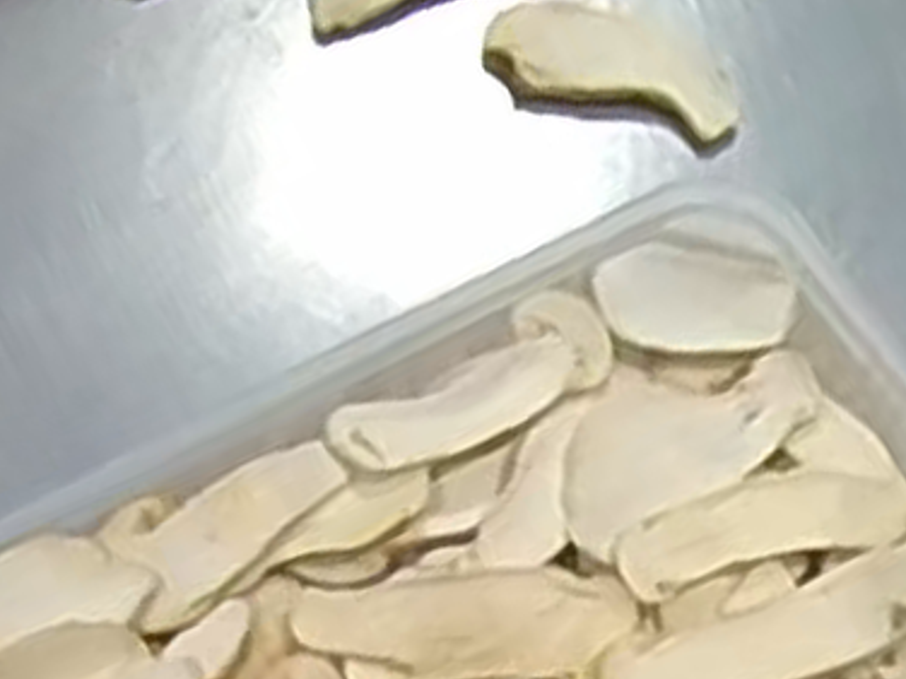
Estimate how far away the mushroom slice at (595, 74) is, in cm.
35.3
